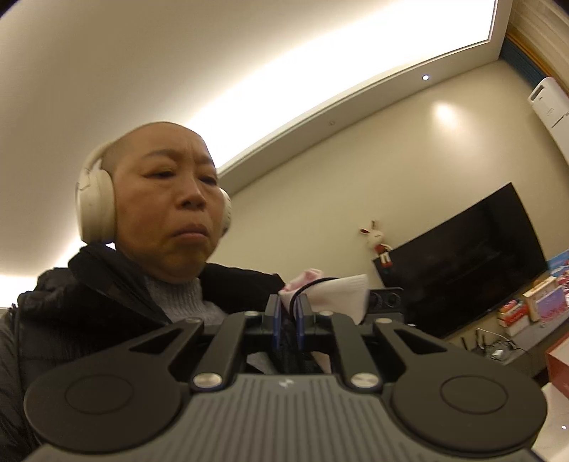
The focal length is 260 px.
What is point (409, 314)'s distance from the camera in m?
1.59

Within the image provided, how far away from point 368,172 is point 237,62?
119.2 centimetres

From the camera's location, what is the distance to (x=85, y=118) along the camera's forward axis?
1.24 meters

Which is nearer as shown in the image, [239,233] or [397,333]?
[397,333]

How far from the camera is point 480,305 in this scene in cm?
138.9

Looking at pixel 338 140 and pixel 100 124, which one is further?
pixel 338 140

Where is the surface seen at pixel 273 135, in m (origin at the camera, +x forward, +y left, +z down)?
(1.729, 0.107, -0.768)

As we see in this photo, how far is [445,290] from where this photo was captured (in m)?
1.50

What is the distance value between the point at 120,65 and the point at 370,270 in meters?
2.12

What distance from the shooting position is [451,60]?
4.462 feet

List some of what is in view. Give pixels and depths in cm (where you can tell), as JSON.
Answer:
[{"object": "television", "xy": [462, 256], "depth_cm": 146.4}, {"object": "thin black cord", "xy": [309, 284]}]

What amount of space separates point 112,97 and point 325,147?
5.281 feet

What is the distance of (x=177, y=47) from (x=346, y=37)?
1060 mm

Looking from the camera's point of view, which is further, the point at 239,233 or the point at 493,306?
the point at 239,233

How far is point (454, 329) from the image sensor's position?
1.46 m

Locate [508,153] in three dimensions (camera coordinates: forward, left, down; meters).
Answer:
(1.382, -1.633, -0.694)

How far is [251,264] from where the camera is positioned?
85.27 inches

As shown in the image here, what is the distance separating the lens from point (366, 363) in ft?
0.21
